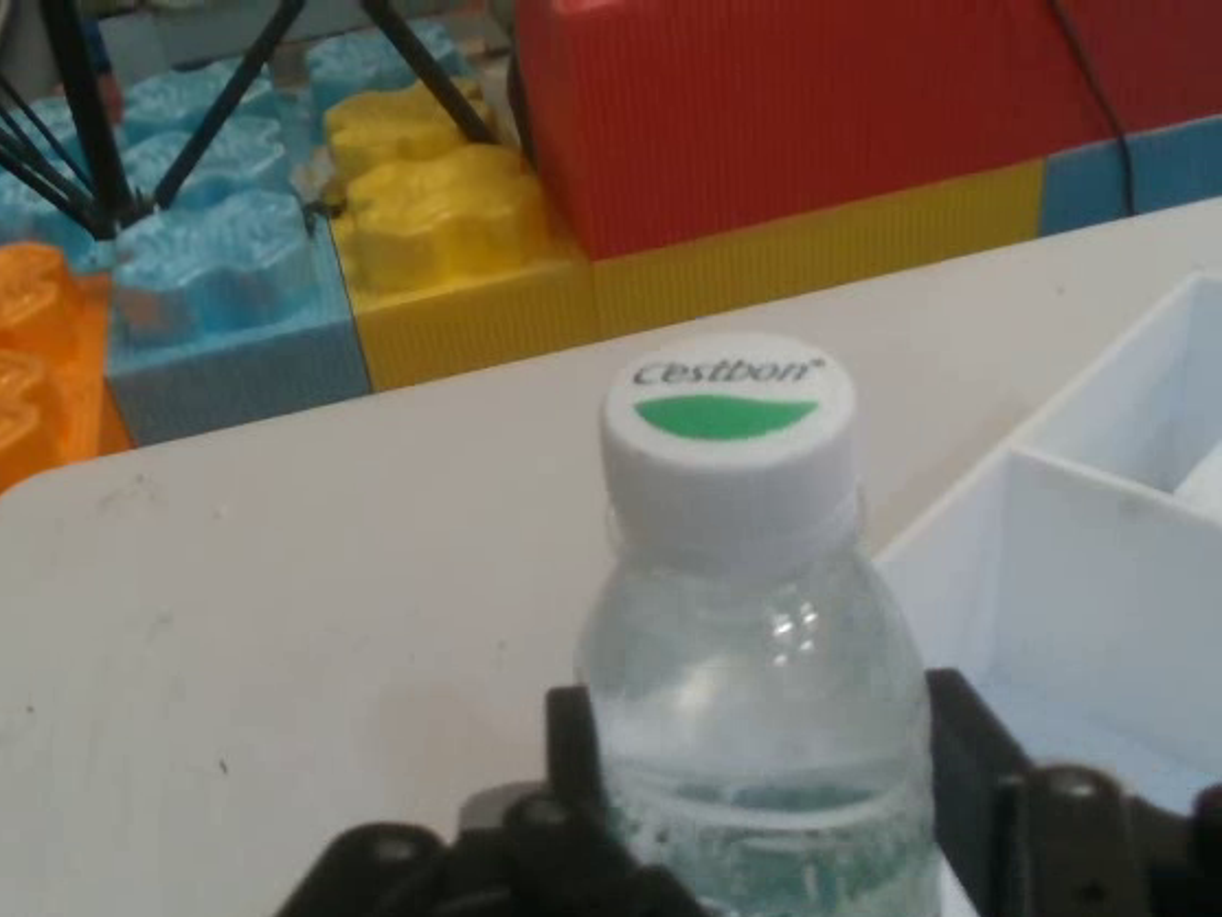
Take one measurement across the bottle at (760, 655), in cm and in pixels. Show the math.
Real size ~ 4.2 cm
Edges: (590, 693), (903, 625)
Size in pixels = sqrt((903 - 590)**2 + (693 - 625)**2) = 320 px
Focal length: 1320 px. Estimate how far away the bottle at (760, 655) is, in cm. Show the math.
Distance = focal length * real size / size in pixels = 1320 * 4.2 / 320 = 17.3 cm
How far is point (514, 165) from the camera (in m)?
0.833
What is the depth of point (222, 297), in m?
0.775
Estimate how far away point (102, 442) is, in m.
0.720
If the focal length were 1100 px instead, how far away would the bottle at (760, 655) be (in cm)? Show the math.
Distance = focal length * real size / size in pixels = 1100 * 4.2 / 320 = 14.4 cm
